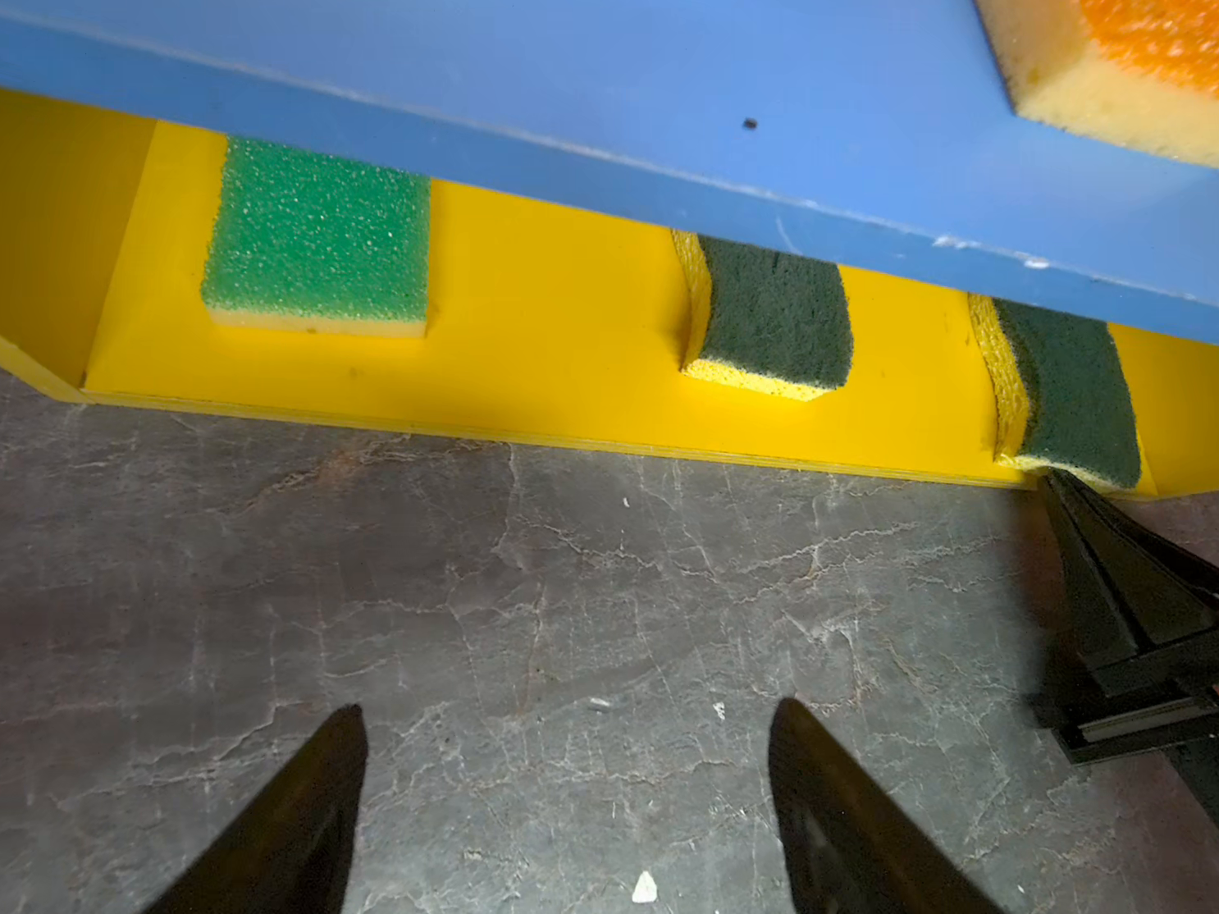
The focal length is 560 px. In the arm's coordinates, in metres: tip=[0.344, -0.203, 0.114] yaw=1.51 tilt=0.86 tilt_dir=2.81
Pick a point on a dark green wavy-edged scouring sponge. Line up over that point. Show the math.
Dark green wavy-edged scouring sponge: pixel (1062, 395)
Spot straight below the gripper: (478, 683)
Gap right in the picture ≈ 0.266 m
Gap up in the picture ≈ 0.112 m
Picture right, in the arm's axes = (cos(yaw), sin(yaw)) = (cos(1.51), sin(1.51)) = (0.061, 0.998)
Picture up, in the arm's axes = (-sin(yaw), cos(yaw)) = (-0.998, 0.061)
Move = gap right · picture right + gap up · picture up = 0.266 · (0.061, 0.998) + 0.112 · (-0.998, 0.061) = (-0.096, 0.272) m
Target = tip + move = (0.344, -0.203) + (-0.096, 0.272) = (0.248, 0.069) m
Length of the move = √((-0.096)² + 0.272²) = 0.288 m
Lined up before moving (within 0.02 m)? 0.288 ≥ 0.02, so no
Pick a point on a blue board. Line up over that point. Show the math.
Blue board: pixel (565, 67)
Spot straight below the gripper: (478, 683)
Gap right in the picture ≈ -0.013 m (as if seen from straight overhead; perspective puts the point's pixel right of the landing spot)
Gap up in the picture ≈ 0.091 m
Picture right, in the arm's axes = (cos(yaw), sin(yaw)) = (cos(1.51), sin(1.51)) = (0.061, 0.998)
Picture up, in the arm's axes = (-sin(yaw), cos(yaw)) = (-0.998, 0.061)
Move = gap right · picture right + gap up · picture up = -0.013 · (0.061, 0.998) + 0.091 · (-0.998, 0.061) = (-0.092, -0.007) m
Target = tip + move = (0.344, -0.203) + (-0.092, -0.007) = (0.252, -0.210) m
Length of the move = √((-0.092)² + (-0.007)²) = 0.092 m
Lined up before moving (within 0.02 m)? 0.092 ≥ 0.02, so no
